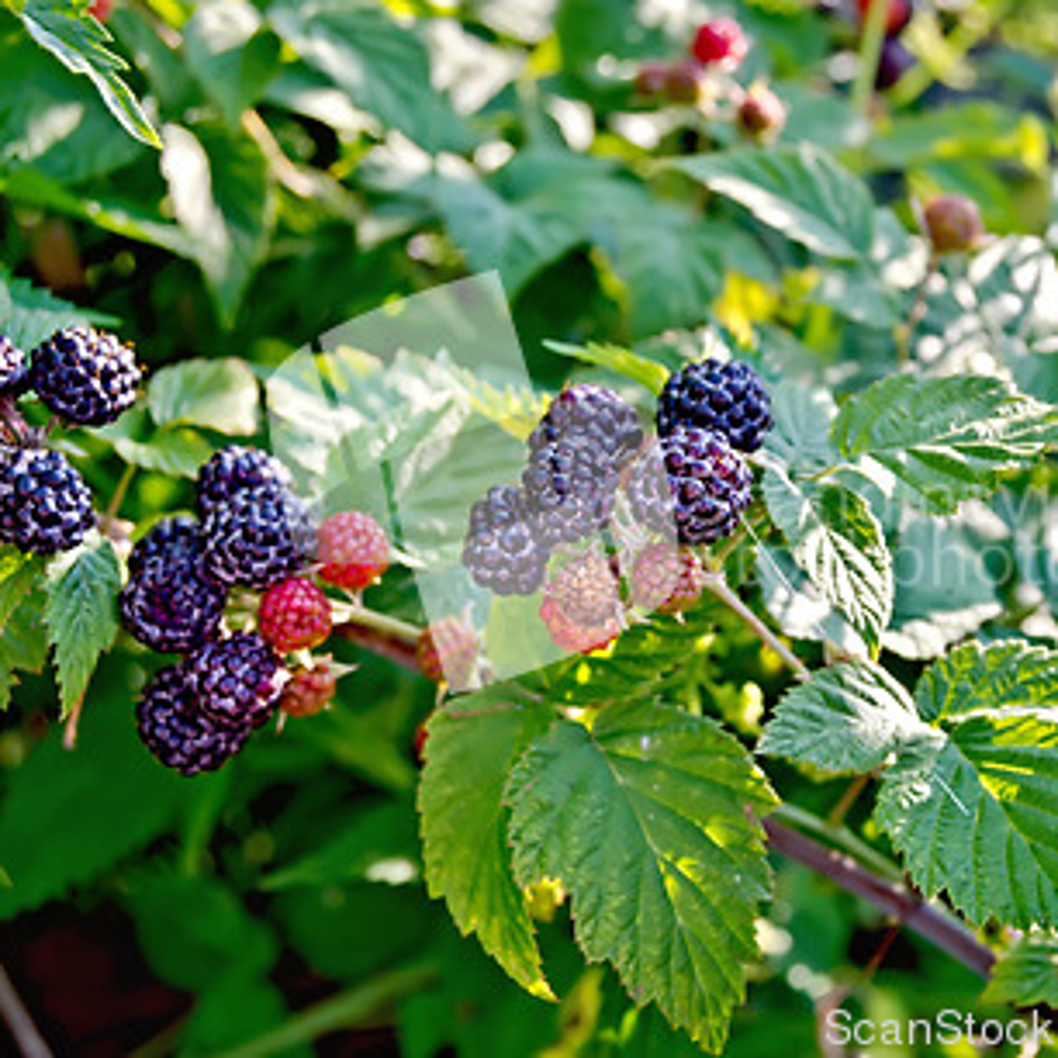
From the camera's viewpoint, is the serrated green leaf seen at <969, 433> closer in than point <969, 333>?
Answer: Yep.
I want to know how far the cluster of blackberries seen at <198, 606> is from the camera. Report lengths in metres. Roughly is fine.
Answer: Roughly 0.24 metres.
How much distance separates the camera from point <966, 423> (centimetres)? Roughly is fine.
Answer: Roughly 24 centimetres.
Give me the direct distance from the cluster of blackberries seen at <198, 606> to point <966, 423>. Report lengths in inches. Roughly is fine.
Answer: Roughly 4 inches.
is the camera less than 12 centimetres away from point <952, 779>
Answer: Nope.
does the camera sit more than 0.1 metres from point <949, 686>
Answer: Yep.
